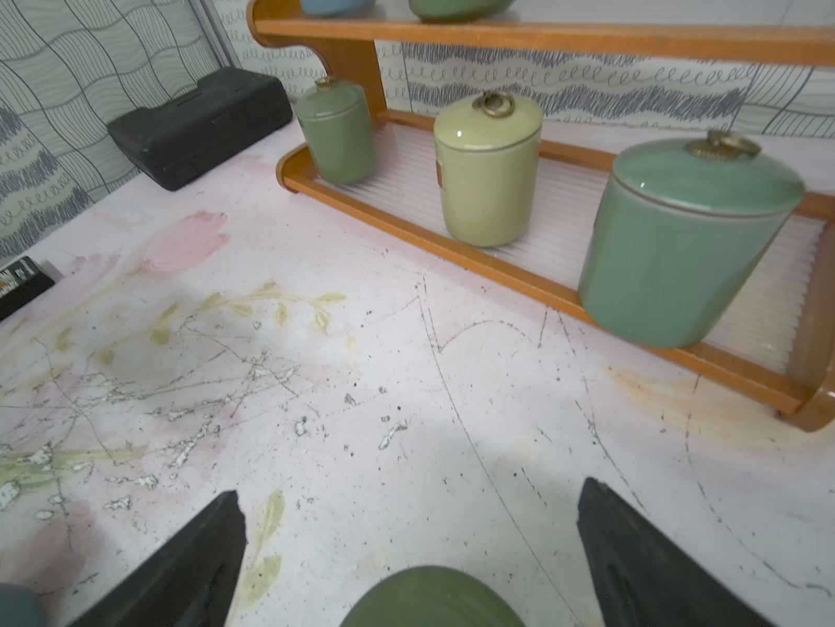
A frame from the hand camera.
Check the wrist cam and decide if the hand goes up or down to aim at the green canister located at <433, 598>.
Down

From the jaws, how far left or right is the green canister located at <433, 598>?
Right by 0.007 m

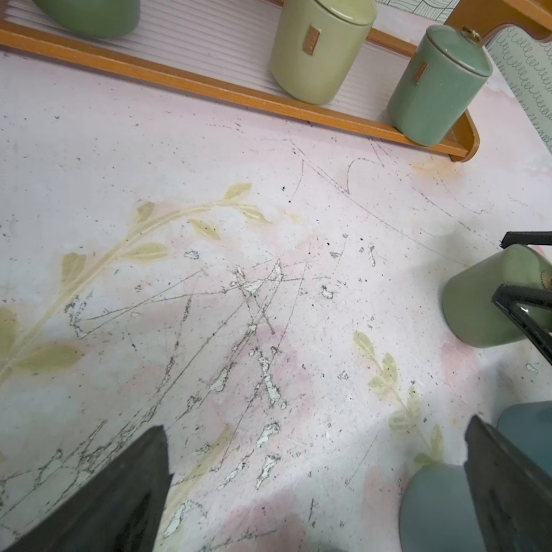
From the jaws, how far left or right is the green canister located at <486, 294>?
Right by 0.145 m

